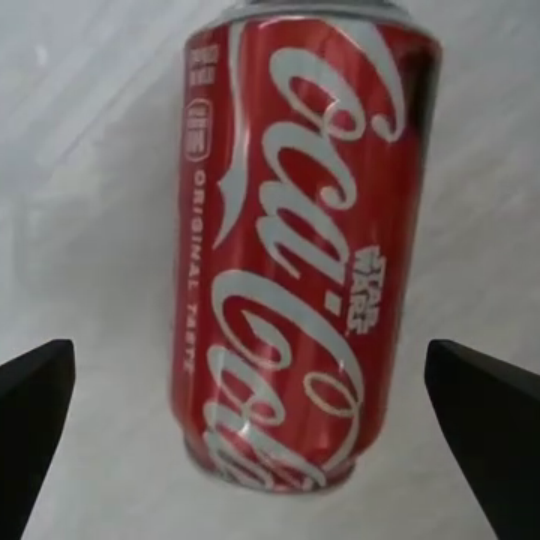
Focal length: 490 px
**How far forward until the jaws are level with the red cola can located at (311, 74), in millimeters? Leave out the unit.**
11

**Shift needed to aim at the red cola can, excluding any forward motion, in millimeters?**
13 right and 60 up

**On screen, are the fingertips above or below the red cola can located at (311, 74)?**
below

